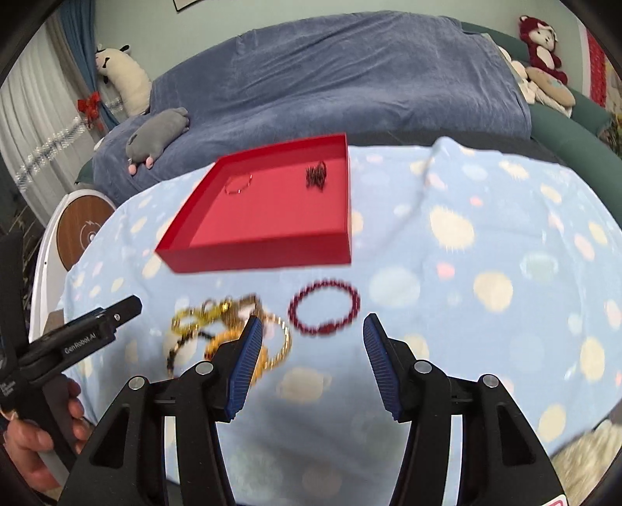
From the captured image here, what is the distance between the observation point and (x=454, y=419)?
128 mm

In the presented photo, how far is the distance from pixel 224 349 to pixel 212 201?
355 mm

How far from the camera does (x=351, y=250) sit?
250 millimetres

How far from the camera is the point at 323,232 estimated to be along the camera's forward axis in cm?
20.9

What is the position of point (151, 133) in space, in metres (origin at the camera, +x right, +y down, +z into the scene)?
(-0.813, -0.649, 0.889)

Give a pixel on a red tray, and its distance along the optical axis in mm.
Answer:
[264,249], 233 mm

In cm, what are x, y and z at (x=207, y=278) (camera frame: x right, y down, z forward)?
(-12.9, 2.0, 27.6)

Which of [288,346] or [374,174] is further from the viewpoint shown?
[374,174]

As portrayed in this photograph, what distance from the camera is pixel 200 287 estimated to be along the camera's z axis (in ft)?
0.883

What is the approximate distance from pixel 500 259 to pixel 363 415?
20.7 cm

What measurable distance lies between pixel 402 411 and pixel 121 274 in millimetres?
457

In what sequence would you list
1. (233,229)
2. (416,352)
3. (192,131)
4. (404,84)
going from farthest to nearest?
(192,131)
(404,84)
(233,229)
(416,352)

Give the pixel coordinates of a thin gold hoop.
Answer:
(238,184)

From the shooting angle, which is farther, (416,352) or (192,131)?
(192,131)

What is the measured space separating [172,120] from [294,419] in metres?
1.432

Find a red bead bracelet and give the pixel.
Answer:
(325,308)

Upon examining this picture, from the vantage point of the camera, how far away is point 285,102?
36.27 inches

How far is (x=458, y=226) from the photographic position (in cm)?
24.3

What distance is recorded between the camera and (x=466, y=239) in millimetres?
229

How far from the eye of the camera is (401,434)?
0.133m
